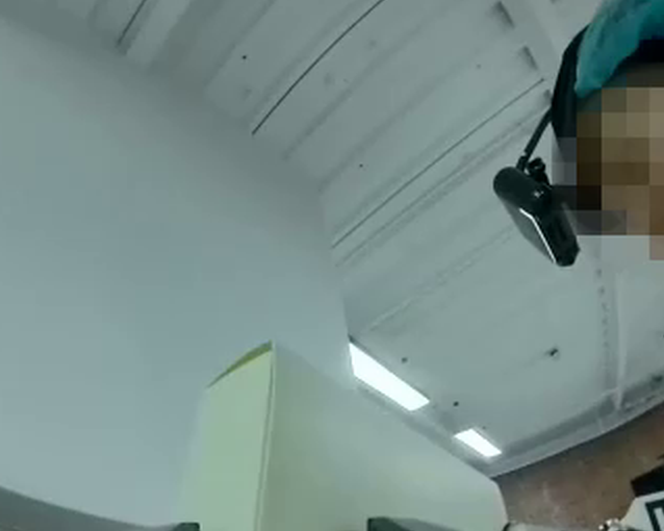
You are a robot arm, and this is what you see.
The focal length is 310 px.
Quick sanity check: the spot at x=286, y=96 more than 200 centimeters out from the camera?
no

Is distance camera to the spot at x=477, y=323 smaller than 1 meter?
no

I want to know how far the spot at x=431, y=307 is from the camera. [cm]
228.8 centimeters

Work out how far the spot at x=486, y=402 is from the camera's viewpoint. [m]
3.179 meters

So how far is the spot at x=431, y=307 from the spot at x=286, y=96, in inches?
64.6 inches

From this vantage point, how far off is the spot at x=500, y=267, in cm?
213.0 centimeters

